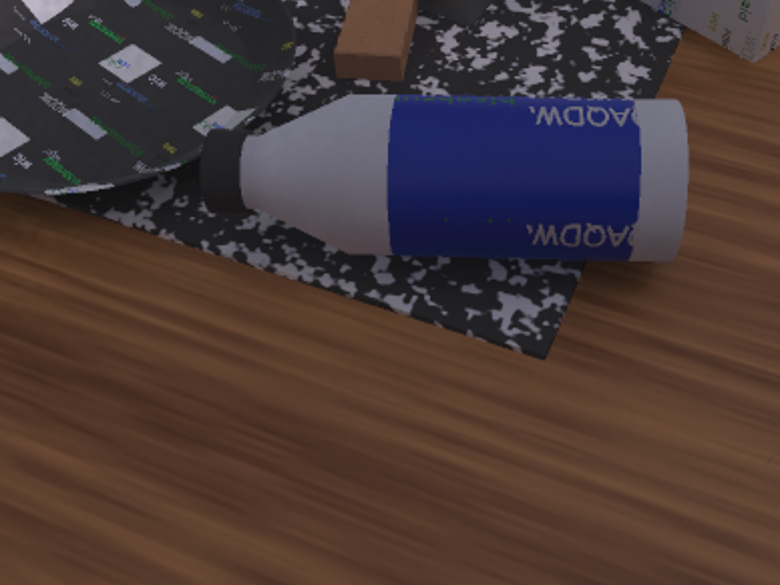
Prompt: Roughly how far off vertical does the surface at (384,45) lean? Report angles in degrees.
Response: 88

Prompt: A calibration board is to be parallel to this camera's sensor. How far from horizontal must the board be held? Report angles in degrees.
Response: 39

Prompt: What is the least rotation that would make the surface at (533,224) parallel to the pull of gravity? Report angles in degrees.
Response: 12

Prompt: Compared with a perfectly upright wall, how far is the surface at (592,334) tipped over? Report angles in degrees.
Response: 90

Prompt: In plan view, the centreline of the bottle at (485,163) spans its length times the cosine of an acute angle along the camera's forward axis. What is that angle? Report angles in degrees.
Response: 80

